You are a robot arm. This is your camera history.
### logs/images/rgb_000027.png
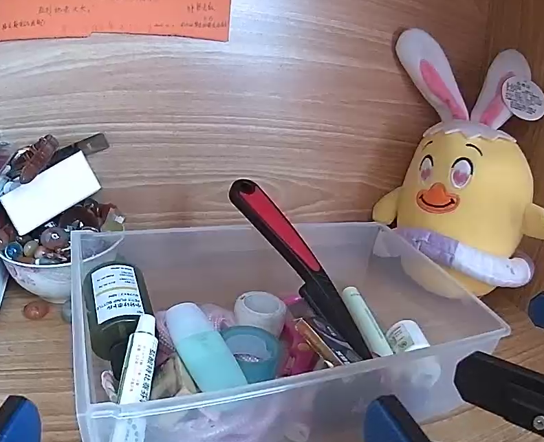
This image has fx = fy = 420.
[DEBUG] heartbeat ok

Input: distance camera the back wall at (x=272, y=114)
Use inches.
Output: 15.8 inches.
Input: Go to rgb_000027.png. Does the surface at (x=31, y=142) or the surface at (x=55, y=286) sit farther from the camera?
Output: The surface at (x=31, y=142).
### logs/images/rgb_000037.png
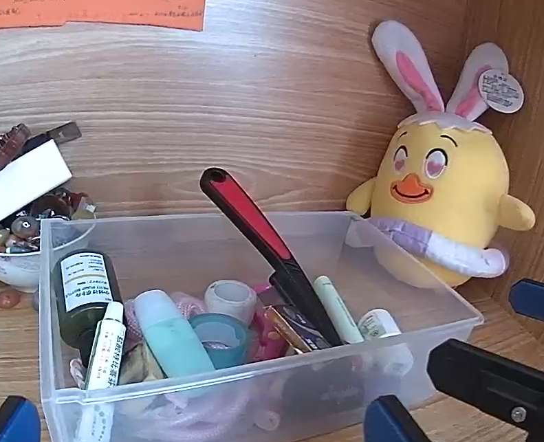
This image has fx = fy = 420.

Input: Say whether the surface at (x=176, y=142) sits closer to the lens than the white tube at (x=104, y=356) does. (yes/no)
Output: No.
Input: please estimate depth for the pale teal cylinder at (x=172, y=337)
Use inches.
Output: 7.9 inches.
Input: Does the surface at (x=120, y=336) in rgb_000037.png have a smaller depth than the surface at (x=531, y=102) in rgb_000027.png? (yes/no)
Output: Yes.
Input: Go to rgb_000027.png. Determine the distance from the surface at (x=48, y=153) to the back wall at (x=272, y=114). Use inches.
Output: 8.3 inches.
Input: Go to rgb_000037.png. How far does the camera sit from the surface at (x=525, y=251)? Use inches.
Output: 15.7 inches.
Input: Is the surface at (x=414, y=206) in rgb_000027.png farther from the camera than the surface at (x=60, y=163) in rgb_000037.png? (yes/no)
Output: Yes.
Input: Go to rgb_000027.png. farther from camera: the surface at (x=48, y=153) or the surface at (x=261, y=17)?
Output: The surface at (x=261, y=17).
